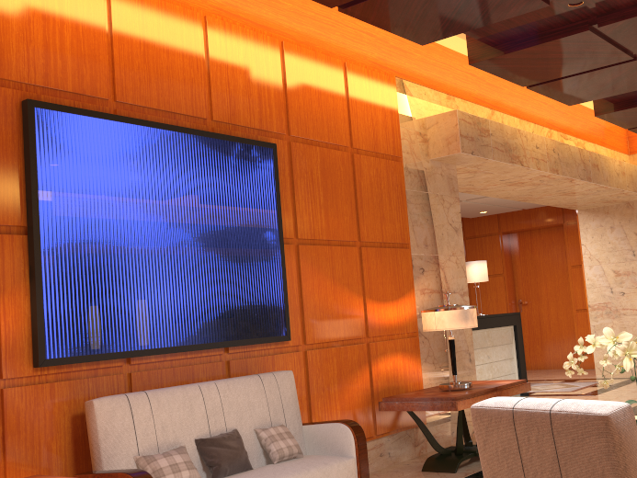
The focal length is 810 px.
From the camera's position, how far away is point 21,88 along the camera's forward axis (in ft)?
15.1

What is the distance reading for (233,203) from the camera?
564 cm

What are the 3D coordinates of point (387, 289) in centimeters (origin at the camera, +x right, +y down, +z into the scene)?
(60, 43, 702)

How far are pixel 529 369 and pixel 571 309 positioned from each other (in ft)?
4.74

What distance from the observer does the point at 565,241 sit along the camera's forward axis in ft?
48.5

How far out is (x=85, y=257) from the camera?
4.68 metres

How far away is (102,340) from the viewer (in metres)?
4.69

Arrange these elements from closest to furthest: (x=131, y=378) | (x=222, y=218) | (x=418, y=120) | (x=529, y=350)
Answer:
(x=131, y=378), (x=222, y=218), (x=418, y=120), (x=529, y=350)

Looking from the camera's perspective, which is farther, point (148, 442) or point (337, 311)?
point (337, 311)

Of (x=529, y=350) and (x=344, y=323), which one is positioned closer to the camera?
(x=344, y=323)

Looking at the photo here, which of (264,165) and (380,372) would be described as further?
(380,372)

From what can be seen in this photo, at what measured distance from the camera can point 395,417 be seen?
688 cm

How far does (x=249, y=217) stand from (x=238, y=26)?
4.68 ft

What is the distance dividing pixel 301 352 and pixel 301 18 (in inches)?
106

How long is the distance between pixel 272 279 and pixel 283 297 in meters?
0.16

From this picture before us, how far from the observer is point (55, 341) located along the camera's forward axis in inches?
176

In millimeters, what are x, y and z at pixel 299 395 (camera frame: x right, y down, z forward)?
(-140, 1148, 5983)

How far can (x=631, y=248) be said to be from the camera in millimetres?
12683

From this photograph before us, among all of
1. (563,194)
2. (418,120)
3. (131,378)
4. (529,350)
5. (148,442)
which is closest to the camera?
(148,442)

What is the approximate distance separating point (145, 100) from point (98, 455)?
220 centimetres

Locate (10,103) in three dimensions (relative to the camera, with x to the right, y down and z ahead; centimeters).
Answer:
(-166, -73, 450)

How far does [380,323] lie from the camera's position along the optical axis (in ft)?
22.6

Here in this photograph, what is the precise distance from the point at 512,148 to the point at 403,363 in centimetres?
289
